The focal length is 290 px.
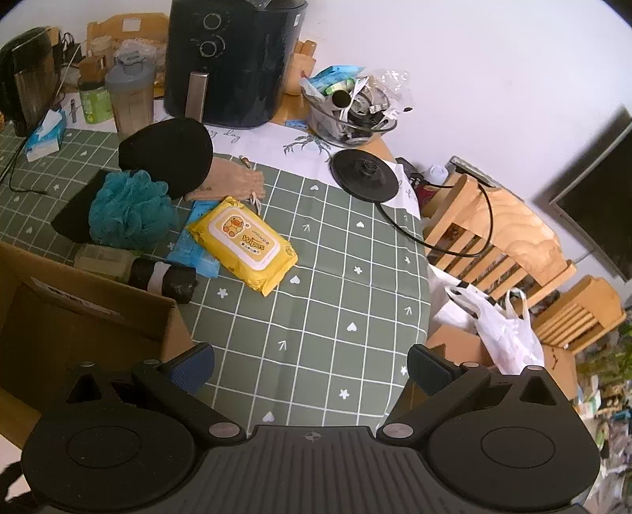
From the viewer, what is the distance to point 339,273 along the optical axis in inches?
18.23

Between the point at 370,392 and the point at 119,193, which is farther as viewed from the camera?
the point at 370,392

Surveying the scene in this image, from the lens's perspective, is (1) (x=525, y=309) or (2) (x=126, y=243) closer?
(2) (x=126, y=243)

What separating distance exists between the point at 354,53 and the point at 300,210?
54.2cm

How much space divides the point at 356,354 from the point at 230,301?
192mm

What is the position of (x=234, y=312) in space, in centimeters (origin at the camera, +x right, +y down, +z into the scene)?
(-10.5, 5.1, 38.8)

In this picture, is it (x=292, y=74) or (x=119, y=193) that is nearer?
(x=119, y=193)

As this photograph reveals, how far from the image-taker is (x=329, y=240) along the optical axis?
1.602 feet

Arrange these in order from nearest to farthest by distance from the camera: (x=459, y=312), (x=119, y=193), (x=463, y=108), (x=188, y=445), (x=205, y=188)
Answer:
(x=188, y=445)
(x=119, y=193)
(x=205, y=188)
(x=459, y=312)
(x=463, y=108)

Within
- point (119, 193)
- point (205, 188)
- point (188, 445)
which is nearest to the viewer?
point (188, 445)

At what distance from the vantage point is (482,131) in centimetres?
75.0

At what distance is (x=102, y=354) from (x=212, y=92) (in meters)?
0.477

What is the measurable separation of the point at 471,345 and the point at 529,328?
7.97 inches

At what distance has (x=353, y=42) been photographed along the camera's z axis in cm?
61.9

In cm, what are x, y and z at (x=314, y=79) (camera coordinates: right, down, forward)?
(0.4, -38.4, 49.1)

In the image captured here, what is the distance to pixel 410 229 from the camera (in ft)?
1.831

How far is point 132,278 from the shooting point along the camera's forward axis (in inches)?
13.08

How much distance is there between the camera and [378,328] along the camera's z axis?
43.9 centimetres

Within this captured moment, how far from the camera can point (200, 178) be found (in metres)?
0.407

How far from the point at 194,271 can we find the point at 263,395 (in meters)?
0.183

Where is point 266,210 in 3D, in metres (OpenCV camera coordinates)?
(-0.076, -0.107, 0.480)

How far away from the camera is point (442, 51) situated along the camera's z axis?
0.577 metres

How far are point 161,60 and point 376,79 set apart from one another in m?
0.562
